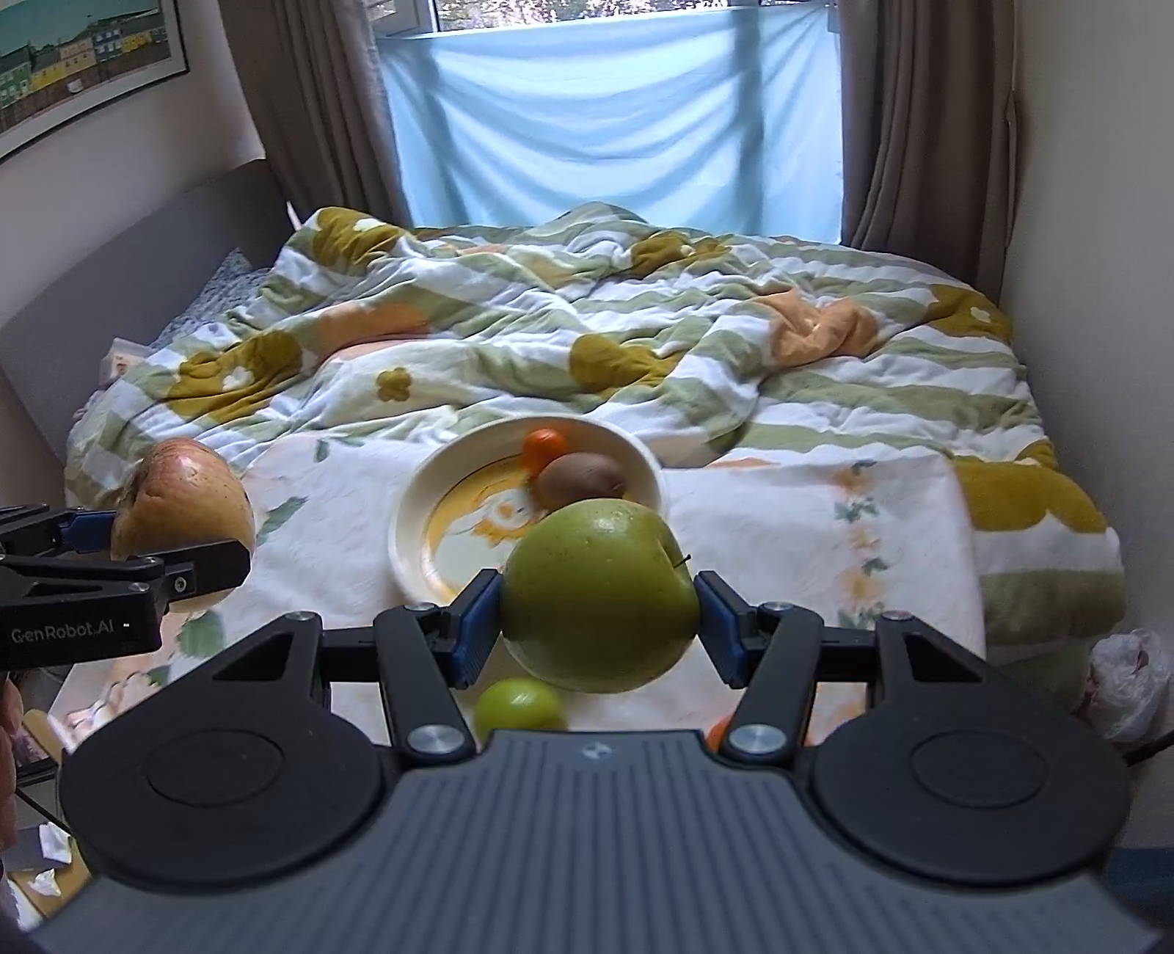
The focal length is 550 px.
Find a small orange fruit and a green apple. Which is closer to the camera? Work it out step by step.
Small orange fruit: pixel (545, 446), depth ≈ 40.8 cm
Green apple: pixel (599, 595), depth ≈ 11.4 cm
Depths: 11.4 < 40.8
Answer: green apple
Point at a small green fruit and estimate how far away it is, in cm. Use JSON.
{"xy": [519, 705], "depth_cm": 25.0}
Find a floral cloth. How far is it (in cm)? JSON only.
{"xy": [808, 529], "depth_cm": 36.5}
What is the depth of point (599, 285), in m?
1.101
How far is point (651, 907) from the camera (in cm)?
3.4
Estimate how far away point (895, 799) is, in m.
0.042
